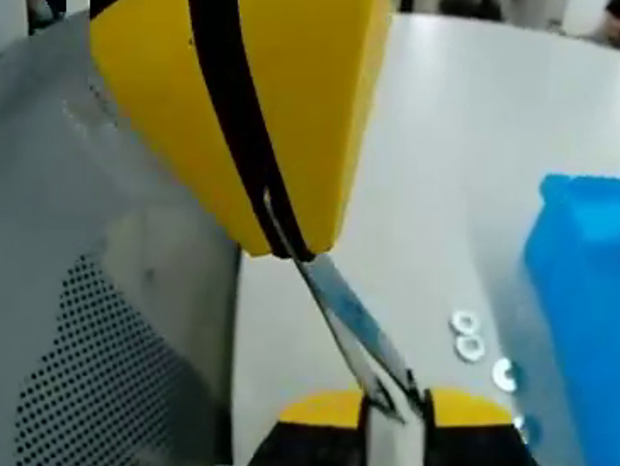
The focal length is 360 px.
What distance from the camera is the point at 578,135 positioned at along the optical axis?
27.6cm

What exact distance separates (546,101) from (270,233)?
16.14 inches

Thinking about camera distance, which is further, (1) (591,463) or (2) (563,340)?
(2) (563,340)

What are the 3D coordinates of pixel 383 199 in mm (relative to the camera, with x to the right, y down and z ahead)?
(47, -21, 229)

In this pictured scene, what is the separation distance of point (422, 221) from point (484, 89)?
23.1 cm

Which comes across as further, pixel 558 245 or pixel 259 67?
pixel 558 245

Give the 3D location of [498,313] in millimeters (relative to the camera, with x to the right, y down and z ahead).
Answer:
(96, 44, 165)

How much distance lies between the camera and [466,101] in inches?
12.52

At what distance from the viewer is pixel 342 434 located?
0.244ft

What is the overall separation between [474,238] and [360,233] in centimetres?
7.0

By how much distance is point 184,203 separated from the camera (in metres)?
0.20

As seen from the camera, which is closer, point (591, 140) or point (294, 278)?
point (294, 278)

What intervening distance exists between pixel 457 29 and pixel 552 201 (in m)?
0.50

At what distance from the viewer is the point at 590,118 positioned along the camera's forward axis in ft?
0.98

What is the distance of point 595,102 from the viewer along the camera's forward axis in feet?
1.07

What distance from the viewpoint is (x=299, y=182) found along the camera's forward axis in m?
0.05

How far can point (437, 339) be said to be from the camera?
0.16m

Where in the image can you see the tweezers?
(352, 325)
